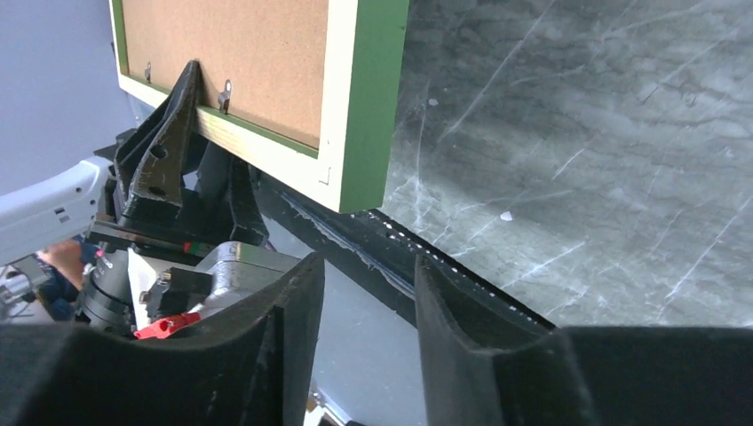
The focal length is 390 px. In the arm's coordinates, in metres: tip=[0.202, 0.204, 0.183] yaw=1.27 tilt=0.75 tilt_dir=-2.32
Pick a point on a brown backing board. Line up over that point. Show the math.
Brown backing board: at (255, 40)
Going straight down, the gripper lands at: (540, 133)
Gap right in the image: about -0.101 m
Gap up in the image: about 0.066 m
Image right, in the arm's axes = (cos(yaw), sin(yaw)) = (cos(1.27), sin(1.27)) = (0.296, 0.955)
Image up, in the arm's axes = (-sin(yaw), cos(yaw)) = (-0.955, 0.296)
Move = gap right * image right + gap up * image up = -0.101 * (0.296, 0.955) + 0.066 * (-0.955, 0.296) = (-0.093, -0.077) m
Target = tip + move = (0.202, 0.204) + (-0.093, -0.077) = (0.109, 0.127) m
Length of the move = sqrt((-0.093)^2 + (-0.077)^2) = 0.121 m
Lined up already (within 0.02 m)? 0.121 >= 0.02, so no
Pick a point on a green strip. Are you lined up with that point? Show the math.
Green strip: at (361, 181)
Going straight down, the gripper lands at: (540, 133)
Gap right in the image: about -0.003 m
Gap up in the image: about 0.033 m (measured parallel to the ground, though from here the point appears below the landing spot)
Image right, in the arm's axes = (cos(yaw), sin(yaw)) = (cos(1.27), sin(1.27)) = (0.296, 0.955)
Image up, in the arm's axes = (-sin(yaw), cos(yaw)) = (-0.955, 0.296)
Move = gap right * image right + gap up * image up = -0.003 * (0.296, 0.955) + 0.033 * (-0.955, 0.296) = (-0.032, 0.007) m
Target = tip + move = (0.202, 0.204) + (-0.032, 0.007) = (0.170, 0.211) m
Length of the move = sqrt((-0.032)^2 + 0.007^2) = 0.033 m
Lined up (within 0.02 m)? 0.033 >= 0.02, so no
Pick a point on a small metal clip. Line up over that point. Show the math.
Small metal clip: at (223, 99)
Going straight down, the gripper lands at: (540, 133)
Gap right in the image: about -0.131 m
Gap up in the image: about 0.033 m
Image right, in the arm's axes = (cos(yaw), sin(yaw)) = (cos(1.27), sin(1.27)) = (0.296, 0.955)
Image up, in the arm's axes = (-sin(yaw), cos(yaw)) = (-0.955, 0.296)
Move = gap right * image right + gap up * image up = -0.131 * (0.296, 0.955) + 0.033 * (-0.955, 0.296) = (-0.070, -0.115) m
Target = tip + move = (0.202, 0.204) + (-0.070, -0.115) = (0.132, 0.089) m
Length of the move = sqrt((-0.070)^2 + (-0.115)^2) = 0.135 m
Lined up already (within 0.02 m)? 0.135 >= 0.02, so no
